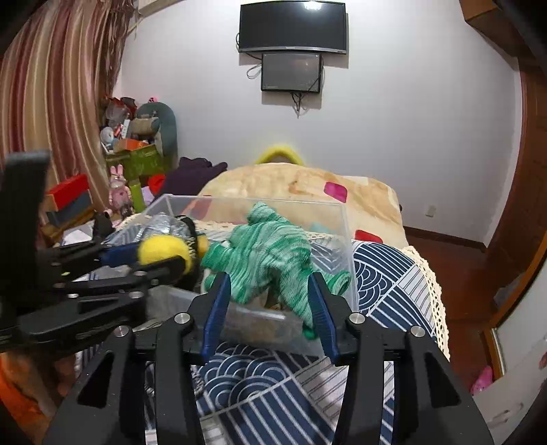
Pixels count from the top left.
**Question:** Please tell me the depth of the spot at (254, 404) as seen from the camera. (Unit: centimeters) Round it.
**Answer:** 13 centimeters, roughly.

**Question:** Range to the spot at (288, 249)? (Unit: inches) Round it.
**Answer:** It's roughly 5 inches from the lens.

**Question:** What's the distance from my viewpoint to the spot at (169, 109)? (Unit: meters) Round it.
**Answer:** Approximately 1.41 meters.

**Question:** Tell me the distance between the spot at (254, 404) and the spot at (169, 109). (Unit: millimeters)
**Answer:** About 1877 millimeters.

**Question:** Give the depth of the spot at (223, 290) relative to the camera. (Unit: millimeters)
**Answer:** I'd estimate 101 millimeters.

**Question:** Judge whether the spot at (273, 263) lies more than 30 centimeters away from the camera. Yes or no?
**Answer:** no

